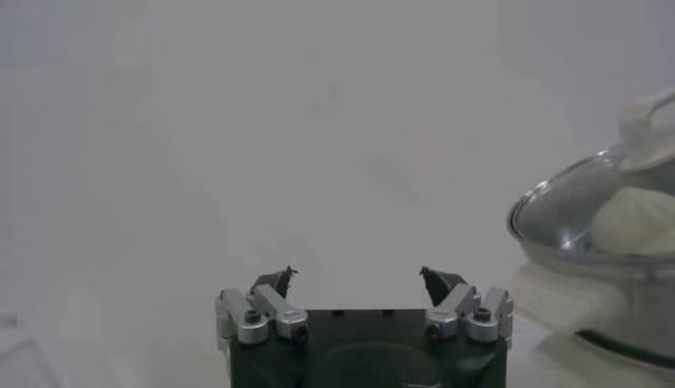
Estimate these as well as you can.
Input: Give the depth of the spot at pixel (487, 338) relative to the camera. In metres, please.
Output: 0.149
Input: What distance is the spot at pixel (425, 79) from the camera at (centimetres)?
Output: 54.7
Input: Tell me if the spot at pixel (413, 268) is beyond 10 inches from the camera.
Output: yes
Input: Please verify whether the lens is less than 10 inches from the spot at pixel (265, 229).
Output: no
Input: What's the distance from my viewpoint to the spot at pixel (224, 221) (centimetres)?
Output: 52.9
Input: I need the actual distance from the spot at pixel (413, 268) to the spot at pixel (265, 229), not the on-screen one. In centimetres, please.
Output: 25.3
